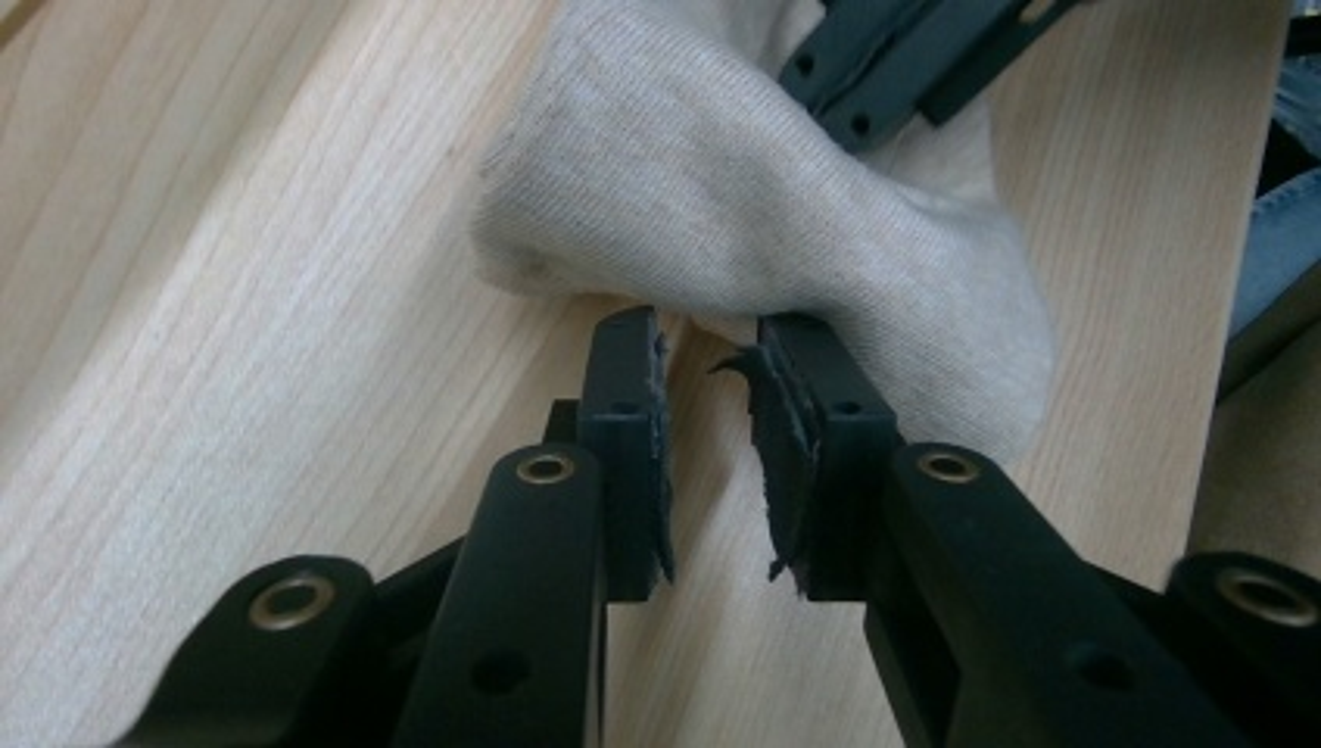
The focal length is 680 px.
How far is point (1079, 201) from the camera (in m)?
0.144
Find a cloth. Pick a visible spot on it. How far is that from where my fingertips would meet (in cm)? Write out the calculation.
Where the fingertips would meet: pixel (690, 344), depth ≈ 10.8 cm
Cloth: pixel (677, 194), depth ≈ 9.8 cm
Forward = object depth − fingertip depth = 9.8 − 10.8 = -1.0 cm
Right of the fingertips ≈ -0.2 cm
Down from the fingertips ≈ -2.1 cm
Total distance = √(forward² + right² + down²) = √((-1.0)² + (-0.2)² + (-2.1)²) = 2.3 cm
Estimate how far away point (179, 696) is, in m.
0.049
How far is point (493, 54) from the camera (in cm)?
12.9
